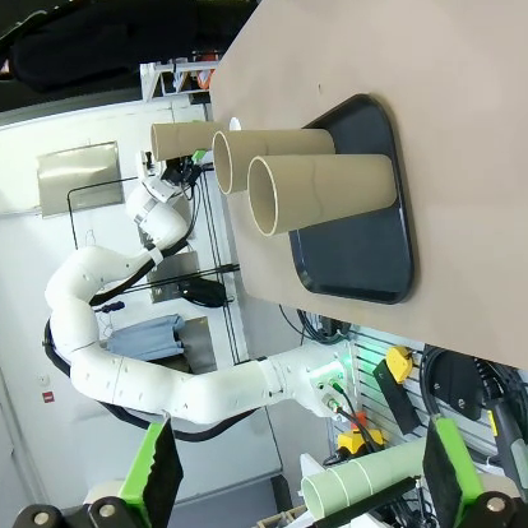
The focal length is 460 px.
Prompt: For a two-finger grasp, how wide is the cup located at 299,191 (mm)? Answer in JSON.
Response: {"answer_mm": 72}

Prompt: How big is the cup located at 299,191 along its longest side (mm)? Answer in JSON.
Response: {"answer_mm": 167}

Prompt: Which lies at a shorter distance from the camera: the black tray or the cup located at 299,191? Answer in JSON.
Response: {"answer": "cup"}

